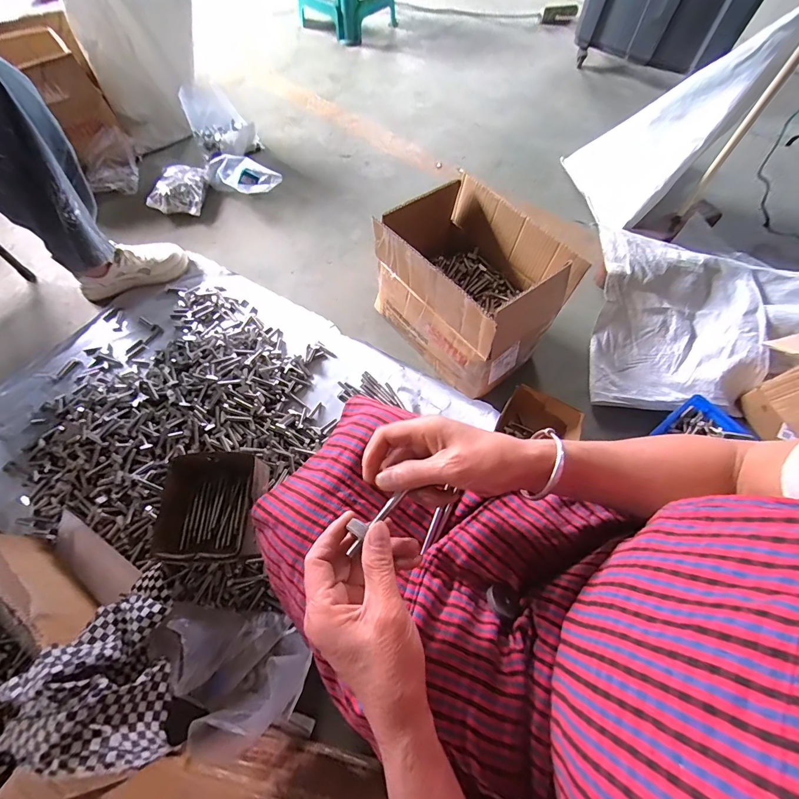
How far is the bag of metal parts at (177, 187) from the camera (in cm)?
109.5
